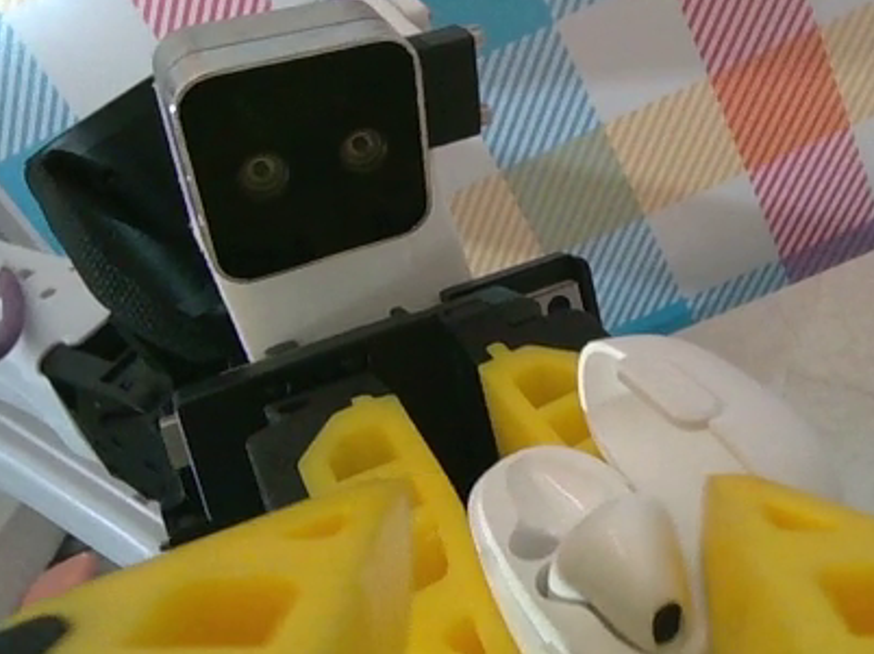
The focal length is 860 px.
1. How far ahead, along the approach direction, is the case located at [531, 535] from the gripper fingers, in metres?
0.011 metres.
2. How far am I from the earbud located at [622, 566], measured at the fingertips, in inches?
0.4 inches.
